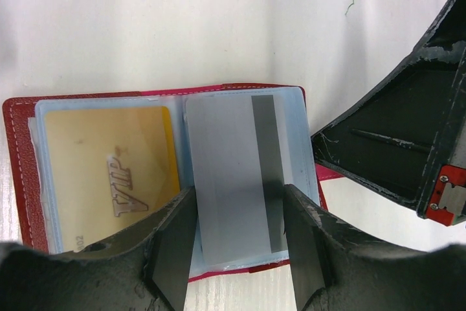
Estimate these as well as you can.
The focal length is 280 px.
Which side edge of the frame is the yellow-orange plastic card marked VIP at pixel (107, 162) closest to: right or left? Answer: Left
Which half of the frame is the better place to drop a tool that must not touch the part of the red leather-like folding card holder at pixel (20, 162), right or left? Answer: Right
